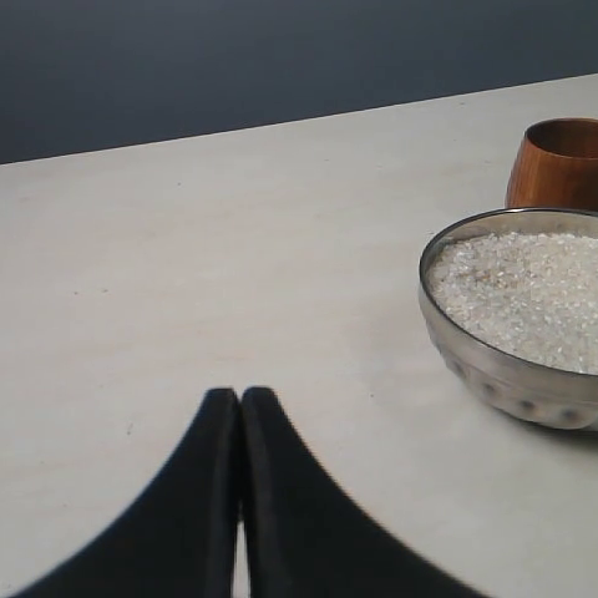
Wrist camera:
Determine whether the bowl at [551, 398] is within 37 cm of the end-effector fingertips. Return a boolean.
true
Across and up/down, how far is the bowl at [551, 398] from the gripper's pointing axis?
right 13.6 cm, then down 7.3 cm
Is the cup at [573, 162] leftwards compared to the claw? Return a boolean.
false
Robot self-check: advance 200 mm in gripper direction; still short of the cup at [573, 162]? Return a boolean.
true
